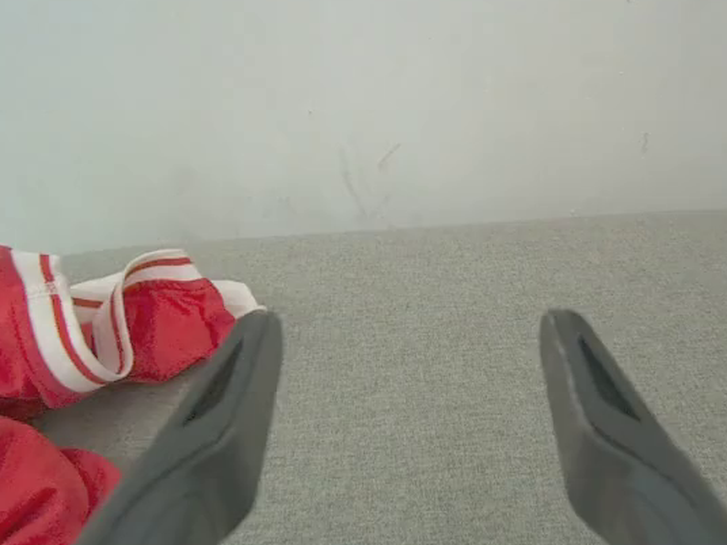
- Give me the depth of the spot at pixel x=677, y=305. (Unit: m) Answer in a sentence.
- The distance between the camera and the spot at pixel x=677, y=305 comes out to 0.345 m.
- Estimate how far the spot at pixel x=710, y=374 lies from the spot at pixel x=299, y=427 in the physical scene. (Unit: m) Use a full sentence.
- Between the spot at pixel x=299, y=427 and the spot at pixel x=710, y=374, the distance is 0.188 m.
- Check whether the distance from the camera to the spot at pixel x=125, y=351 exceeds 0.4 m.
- no
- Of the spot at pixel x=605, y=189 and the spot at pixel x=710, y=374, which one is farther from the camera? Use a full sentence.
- Comparing how far the spot at pixel x=710, y=374 and the spot at pixel x=605, y=189 are from the camera, the farther is the spot at pixel x=605, y=189.
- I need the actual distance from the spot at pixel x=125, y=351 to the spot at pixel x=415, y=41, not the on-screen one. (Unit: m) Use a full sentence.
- The Euclidean distance from the spot at pixel x=125, y=351 to the spot at pixel x=415, y=41 measures 0.339 m.
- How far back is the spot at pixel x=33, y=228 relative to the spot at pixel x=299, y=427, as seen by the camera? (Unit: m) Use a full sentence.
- Subtracting the depth of the spot at pixel x=299, y=427 from that of the spot at pixel x=33, y=228 gives 0.332 m.
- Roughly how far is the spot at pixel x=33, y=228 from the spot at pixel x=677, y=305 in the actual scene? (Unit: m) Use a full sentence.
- The distance of the spot at pixel x=33, y=228 from the spot at pixel x=677, y=305 is about 0.552 m.
